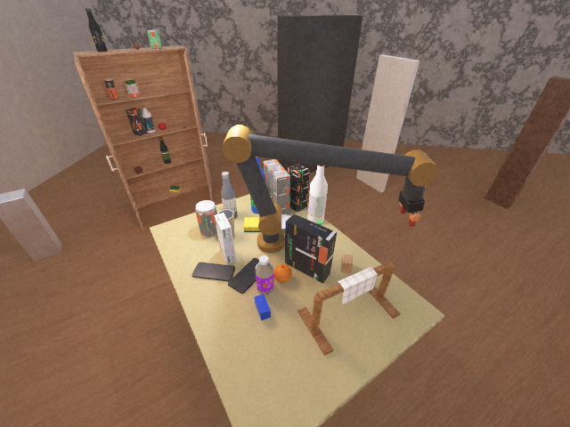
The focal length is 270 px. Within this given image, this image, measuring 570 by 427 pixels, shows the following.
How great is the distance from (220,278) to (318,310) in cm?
40.2

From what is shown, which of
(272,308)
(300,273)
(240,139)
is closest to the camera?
(240,139)

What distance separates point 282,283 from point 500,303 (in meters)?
1.52

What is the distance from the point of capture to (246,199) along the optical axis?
141.1 centimetres

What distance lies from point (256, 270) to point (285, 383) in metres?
0.33

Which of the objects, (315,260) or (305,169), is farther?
(305,169)

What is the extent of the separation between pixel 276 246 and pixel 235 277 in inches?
7.86

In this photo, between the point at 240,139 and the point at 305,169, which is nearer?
the point at 240,139

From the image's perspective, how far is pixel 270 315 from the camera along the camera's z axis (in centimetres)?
87.3

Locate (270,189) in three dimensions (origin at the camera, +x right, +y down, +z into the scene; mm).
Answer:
(-69, -111, 1293)

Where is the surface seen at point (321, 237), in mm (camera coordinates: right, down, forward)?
(118, 78, 874)

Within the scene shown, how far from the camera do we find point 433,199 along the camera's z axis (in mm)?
2565

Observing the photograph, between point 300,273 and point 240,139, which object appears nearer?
point 240,139

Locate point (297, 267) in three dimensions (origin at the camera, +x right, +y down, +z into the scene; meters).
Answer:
(0.045, 0.203, 1.033)

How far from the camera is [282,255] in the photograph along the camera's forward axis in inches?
43.23

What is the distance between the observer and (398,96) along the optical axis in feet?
7.11

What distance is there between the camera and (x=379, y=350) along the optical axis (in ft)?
2.63

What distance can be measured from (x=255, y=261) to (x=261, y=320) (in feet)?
0.81

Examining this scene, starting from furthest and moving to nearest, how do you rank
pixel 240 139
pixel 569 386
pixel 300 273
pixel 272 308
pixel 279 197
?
pixel 569 386 → pixel 279 197 → pixel 300 273 → pixel 272 308 → pixel 240 139

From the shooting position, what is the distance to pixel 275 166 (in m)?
1.25

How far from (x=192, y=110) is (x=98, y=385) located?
6.626ft

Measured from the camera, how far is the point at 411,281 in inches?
70.88

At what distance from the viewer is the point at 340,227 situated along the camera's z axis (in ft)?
7.33
